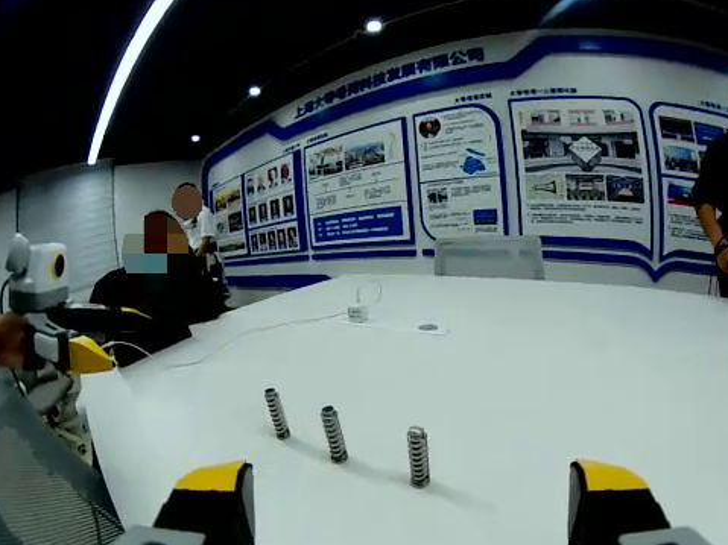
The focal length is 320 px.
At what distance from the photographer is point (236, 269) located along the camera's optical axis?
4296mm

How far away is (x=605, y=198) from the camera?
63.19 inches

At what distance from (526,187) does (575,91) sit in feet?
2.71

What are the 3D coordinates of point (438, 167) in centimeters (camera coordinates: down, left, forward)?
(-81.1, -53.9, 230.8)

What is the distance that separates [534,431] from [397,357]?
0.27m

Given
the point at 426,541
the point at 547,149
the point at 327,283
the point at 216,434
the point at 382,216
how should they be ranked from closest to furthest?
the point at 426,541 → the point at 216,434 → the point at 327,283 → the point at 547,149 → the point at 382,216

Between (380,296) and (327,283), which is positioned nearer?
(380,296)

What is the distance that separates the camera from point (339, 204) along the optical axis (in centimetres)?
294.4

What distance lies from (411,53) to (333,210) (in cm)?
161.4

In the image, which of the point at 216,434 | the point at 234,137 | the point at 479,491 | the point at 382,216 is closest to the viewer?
the point at 479,491

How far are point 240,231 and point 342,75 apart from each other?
2.35m

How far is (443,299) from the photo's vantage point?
83.0cm

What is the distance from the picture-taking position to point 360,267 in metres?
2.93

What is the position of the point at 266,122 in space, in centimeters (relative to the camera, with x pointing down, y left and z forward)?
(-181.4, 120.4, 343.1)

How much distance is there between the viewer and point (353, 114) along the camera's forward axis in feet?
8.83

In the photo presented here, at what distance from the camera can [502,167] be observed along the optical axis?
201.3cm

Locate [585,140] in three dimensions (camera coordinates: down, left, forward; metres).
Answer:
(-0.944, -1.396, 1.617)

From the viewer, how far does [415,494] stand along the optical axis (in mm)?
208

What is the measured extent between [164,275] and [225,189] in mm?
3786

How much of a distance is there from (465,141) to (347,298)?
1.75 meters

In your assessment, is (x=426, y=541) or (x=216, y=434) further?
(x=216, y=434)

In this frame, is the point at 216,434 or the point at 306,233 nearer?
the point at 216,434

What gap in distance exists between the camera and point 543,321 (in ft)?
1.90
